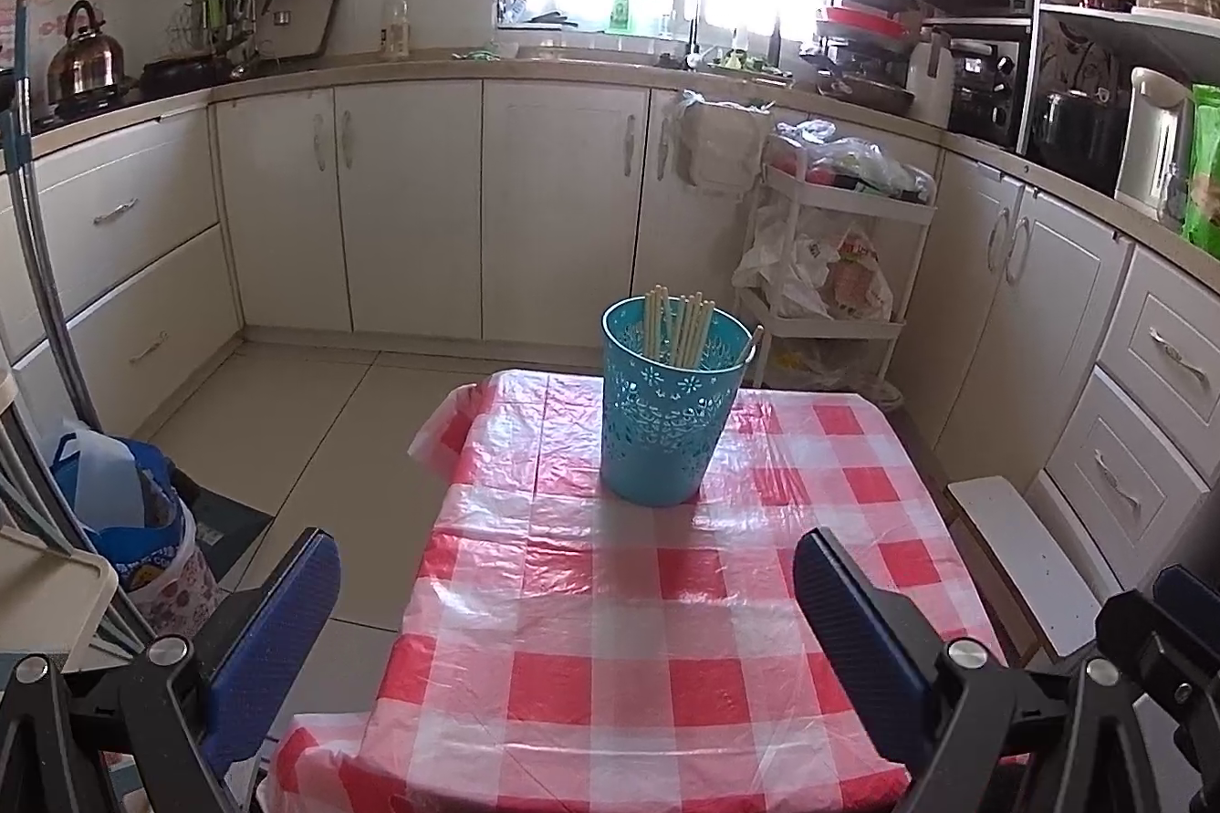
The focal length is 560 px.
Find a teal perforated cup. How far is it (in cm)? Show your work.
Location: (671, 412)
Edge pixels: (603, 401), (732, 403)
Size in the image = sqrt((732 - 603)^2 + (403 - 401)^2) = 129 px
Real size ≈ 10.9 cm
Distance from the camera = focal length * real size / size in the image = 560 * 10.9 / 129 = 47.3 cm
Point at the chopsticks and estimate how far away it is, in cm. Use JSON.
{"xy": [680, 328], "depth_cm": 51.7}
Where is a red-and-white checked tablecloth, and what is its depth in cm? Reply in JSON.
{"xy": [623, 659], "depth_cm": 36.4}
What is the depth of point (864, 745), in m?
0.287
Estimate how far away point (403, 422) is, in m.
1.278
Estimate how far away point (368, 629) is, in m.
0.814
